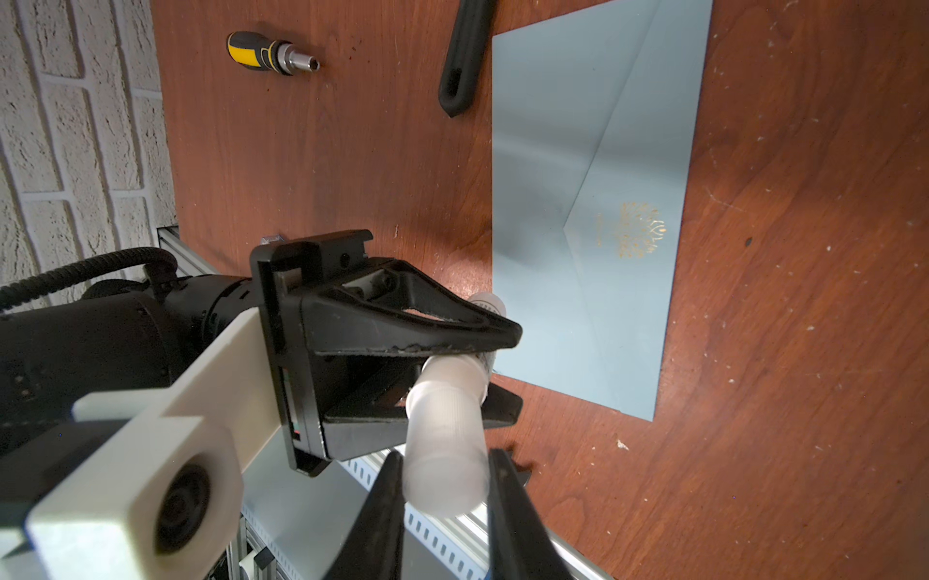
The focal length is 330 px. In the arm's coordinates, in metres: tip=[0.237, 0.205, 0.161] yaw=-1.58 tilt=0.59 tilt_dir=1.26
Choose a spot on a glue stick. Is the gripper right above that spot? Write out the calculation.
Glue stick: pixel (448, 401)
Spot straight below the gripper: (441, 469)
Gap right in the picture ≈ -0.004 m
Gap up in the picture ≈ 0.014 m
Picture right, in the arm's axes = (cos(yaw), sin(yaw)) = (cos(-1.58), sin(-1.58)) = (-0.009, -1.000)
Picture up, in the arm's axes = (-sin(yaw), cos(yaw)) = (1.000, -0.009)
Move = gap right · picture right + gap up · picture up = -0.004 · (-0.009, -1.000) + 0.014 · (1.000, -0.009) = (0.014, 0.004) m
Goal = tip + move = (0.237, 0.205) + (0.014, 0.004) = (0.251, 0.209) m
Distance to move = √(0.014² + 0.004²) = 0.015 m
Lined up (within 0.02 m)? 0.015 < 0.02, so yes
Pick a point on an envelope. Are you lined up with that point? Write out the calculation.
Envelope: pixel (553, 150)
Spot straight below the gripper: (441, 469)
Gap right in the picture ≈ -0.017 m (as if seen from straight overhead; perspective puts the point's pixel right of the landing spot)
Gap up in the picture ≈ 0.090 m
Picture right, in the arm's axes = (cos(yaw), sin(yaw)) = (cos(-1.58), sin(-1.58)) = (-0.009, -1.000)
Picture up, in the arm's axes = (-sin(yaw), cos(yaw)) = (1.000, -0.009)
Move = gap right · picture right + gap up · picture up = -0.017 · (-0.009, -1.000) + 0.090 · (1.000, -0.009) = (0.090, 0.016) m
Goal = tip + move = (0.237, 0.205) + (0.090, 0.016) = (0.327, 0.221) m
Distance to move = √(0.090² + 0.016²) = 0.091 m
Lined up (within 0.02 m)? 0.091 ≥ 0.02, so no
